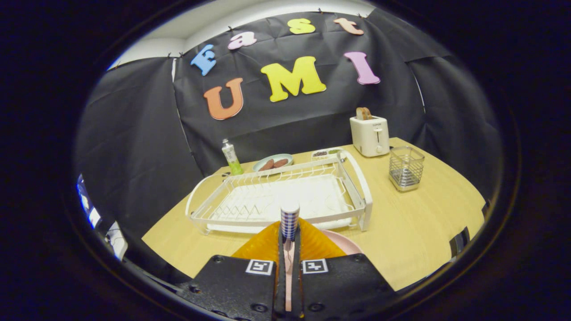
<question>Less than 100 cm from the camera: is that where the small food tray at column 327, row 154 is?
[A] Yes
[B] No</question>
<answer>A</answer>
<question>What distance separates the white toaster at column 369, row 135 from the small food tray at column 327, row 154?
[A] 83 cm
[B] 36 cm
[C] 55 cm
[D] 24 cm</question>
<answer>D</answer>
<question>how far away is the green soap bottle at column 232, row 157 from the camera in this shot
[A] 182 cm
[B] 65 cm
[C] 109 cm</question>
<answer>B</answer>
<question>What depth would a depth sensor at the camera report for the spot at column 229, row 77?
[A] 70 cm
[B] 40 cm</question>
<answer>A</answer>
